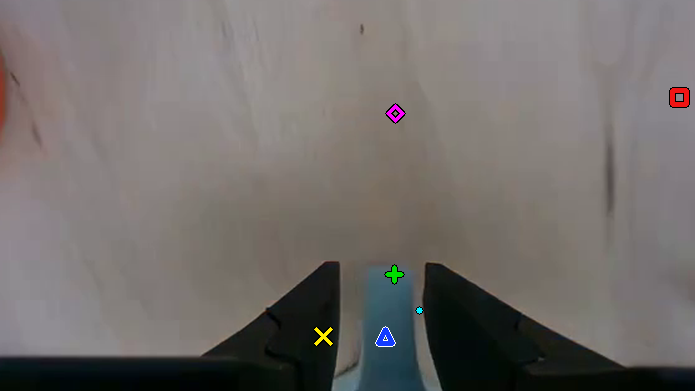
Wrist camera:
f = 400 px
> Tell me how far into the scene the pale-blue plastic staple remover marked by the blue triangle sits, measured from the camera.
roughly 12.2 centimetres
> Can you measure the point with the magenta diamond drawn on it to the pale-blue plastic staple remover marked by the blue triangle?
roughly 6.7 centimetres
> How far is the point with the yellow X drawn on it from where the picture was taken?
roughly 7.4 centimetres
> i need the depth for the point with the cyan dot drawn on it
roughly 12.1 centimetres
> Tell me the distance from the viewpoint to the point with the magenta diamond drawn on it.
roughly 11.5 centimetres
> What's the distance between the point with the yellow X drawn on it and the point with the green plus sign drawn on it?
roughly 5.0 centimetres
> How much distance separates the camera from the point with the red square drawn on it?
roughly 11.3 centimetres
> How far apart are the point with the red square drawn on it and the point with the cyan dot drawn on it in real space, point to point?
roughly 9.4 centimetres
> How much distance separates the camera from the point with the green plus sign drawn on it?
roughly 12.1 centimetres
